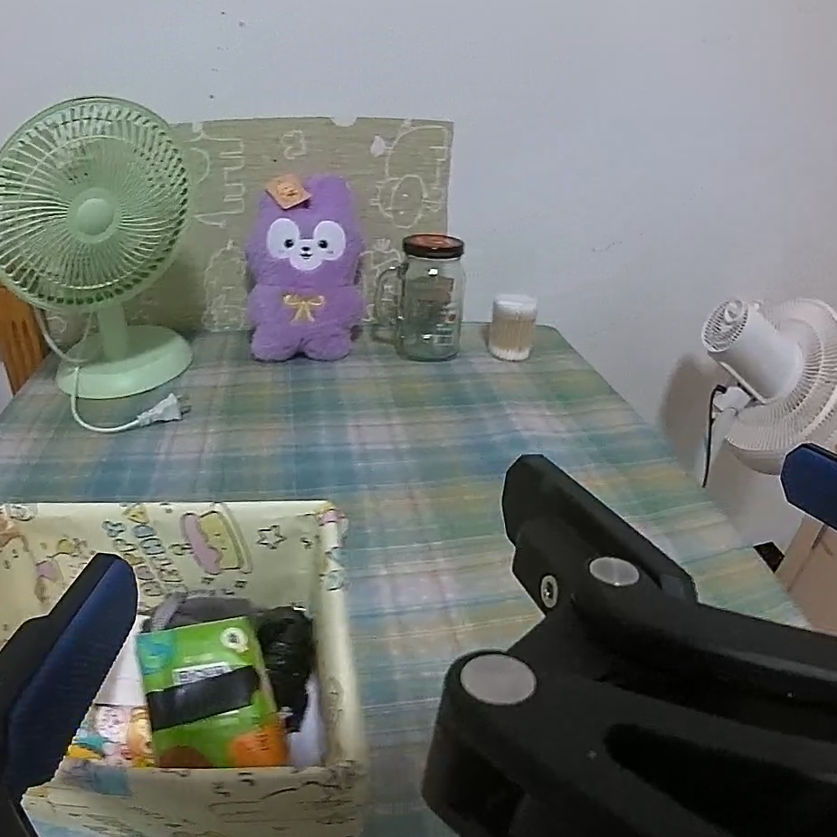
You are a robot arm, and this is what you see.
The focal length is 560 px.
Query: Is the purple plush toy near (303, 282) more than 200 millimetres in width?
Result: No.
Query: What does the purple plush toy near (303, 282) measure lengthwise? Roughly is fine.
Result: 215 millimetres or so.
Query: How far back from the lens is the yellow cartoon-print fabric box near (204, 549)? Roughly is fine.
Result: The yellow cartoon-print fabric box near (204, 549) sits about 285 millimetres away.
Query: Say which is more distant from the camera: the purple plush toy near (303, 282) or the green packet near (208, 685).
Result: The farther one is the purple plush toy.
